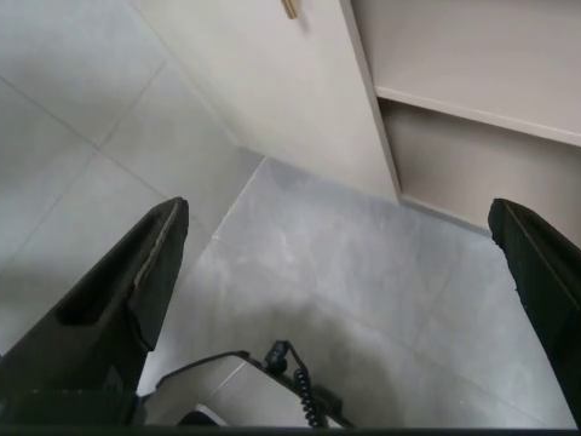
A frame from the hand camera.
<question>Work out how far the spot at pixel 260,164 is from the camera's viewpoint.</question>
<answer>105.3 cm</answer>
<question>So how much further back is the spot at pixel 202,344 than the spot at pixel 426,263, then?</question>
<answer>12.6 cm</answer>
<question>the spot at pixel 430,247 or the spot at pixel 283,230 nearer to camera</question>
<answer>the spot at pixel 430,247</answer>
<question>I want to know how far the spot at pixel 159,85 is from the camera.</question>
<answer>74.2 cm</answer>
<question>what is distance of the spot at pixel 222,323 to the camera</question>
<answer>91.2 cm</answer>
